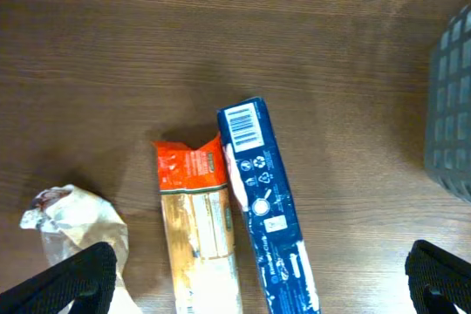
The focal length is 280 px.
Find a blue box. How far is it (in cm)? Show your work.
Location: (255, 164)
Opposite edges: (243, 217), (293, 203)
Size in pixels = sqrt((293 - 243)^2 + (217 - 203)^2) = 52 px
Actual size: about 5.5 cm
Depth = focal length * actual size / size in pixels = 280 * 5.5 / 52 = 29.6 cm
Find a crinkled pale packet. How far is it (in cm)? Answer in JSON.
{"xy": [76, 221], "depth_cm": 32.3}
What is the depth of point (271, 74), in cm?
36.9
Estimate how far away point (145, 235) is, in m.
0.366
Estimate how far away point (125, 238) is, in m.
0.358
